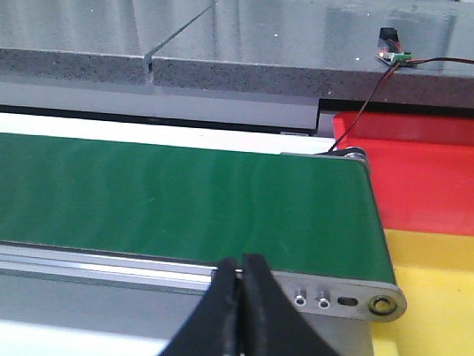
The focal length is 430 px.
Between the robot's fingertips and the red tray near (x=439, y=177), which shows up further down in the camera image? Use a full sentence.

The robot's fingertips are further down in the camera image.

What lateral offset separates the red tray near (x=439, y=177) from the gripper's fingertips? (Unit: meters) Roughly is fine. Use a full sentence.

Lining my fingers up with the red tray near (x=439, y=177) takes a sideways move of 0.22 meters to the right.

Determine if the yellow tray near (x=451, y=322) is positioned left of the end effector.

No.

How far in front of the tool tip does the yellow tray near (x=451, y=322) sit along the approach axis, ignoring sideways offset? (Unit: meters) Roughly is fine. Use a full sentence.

The forward distance from the fingertips along the tool axis to the yellow tray near (x=451, y=322) is 0.16 meters.

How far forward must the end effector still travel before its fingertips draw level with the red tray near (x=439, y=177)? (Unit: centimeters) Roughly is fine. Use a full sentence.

The fingertips would draw level with the red tray near (x=439, y=177) after a forward move of 37 centimeters.

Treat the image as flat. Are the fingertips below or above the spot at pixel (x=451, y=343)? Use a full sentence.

The fingertips appear above the spot at pixel (x=451, y=343) in the image.

